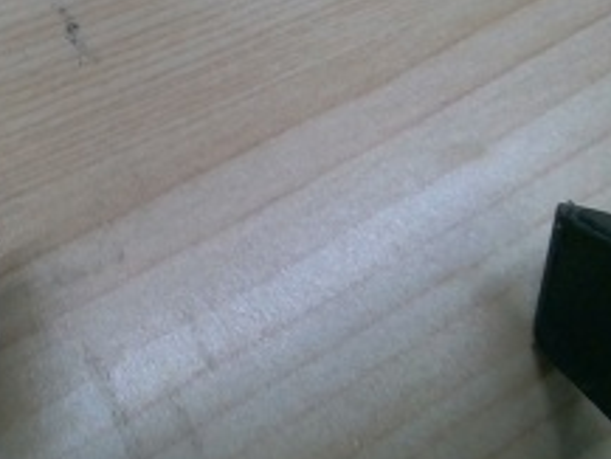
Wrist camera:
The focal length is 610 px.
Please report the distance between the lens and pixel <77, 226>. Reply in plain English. Pixel <77, 226> sits about 10.2 cm away.
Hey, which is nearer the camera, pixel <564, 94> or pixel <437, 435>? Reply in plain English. Should be pixel <437, 435>.
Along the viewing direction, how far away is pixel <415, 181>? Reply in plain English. About 11.4 cm from the camera.
